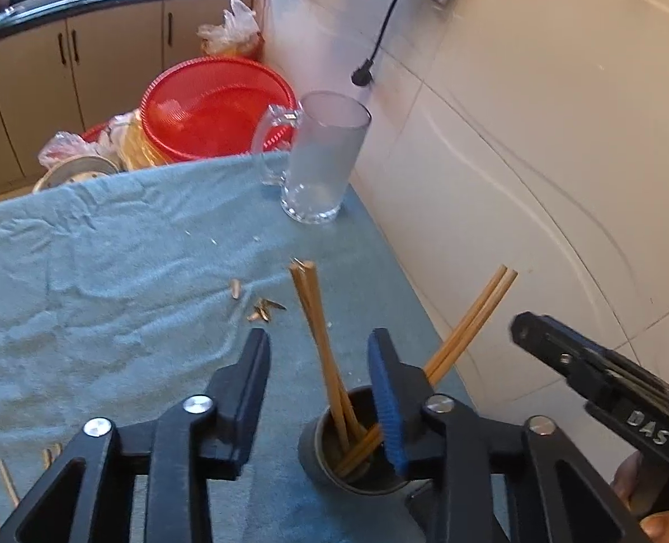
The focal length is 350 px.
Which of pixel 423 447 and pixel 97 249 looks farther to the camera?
pixel 97 249

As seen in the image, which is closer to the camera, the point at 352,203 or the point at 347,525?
the point at 347,525

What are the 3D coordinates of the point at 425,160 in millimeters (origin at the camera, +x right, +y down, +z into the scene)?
(142, -170, 500)

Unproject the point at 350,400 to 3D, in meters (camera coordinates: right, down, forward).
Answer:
(0.012, 0.091, 0.231)

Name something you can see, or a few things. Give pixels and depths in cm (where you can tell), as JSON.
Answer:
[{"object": "dark cylindrical holder", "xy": [323, 459], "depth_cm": 20.1}, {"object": "wrinkled blue-grey towel", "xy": [88, 280], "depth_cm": 30.8}, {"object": "clear glass mug", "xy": [323, 163]}]

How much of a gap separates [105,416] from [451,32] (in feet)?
1.995

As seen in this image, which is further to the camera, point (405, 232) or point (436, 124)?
point (405, 232)

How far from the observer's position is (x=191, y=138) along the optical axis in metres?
0.696

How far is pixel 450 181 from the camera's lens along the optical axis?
1.530 feet

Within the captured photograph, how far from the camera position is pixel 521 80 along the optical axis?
1.025ft

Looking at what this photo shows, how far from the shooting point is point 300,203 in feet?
1.381

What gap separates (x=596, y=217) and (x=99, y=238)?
558 millimetres

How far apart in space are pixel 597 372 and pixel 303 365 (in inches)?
10.51

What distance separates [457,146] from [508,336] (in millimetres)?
274

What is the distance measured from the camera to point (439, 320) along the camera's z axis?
0.562 m

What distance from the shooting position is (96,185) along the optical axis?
37.2cm

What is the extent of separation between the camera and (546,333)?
0.150 m

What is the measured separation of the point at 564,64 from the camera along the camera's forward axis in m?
0.255
